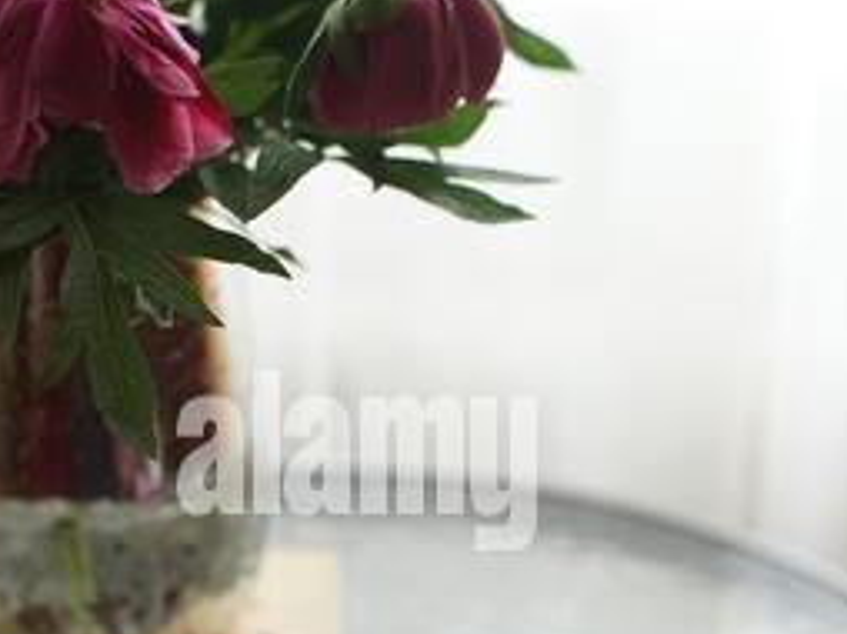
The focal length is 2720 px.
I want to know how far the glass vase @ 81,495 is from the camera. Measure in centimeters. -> ~119.4 centimeters
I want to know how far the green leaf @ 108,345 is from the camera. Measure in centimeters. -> ~102.2 centimeters
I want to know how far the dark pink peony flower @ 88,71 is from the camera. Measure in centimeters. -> ~93.0 centimeters
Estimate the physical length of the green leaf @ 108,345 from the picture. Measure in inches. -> ~3.8 inches
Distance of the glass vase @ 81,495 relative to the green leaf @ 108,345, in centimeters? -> ~18.3 centimeters
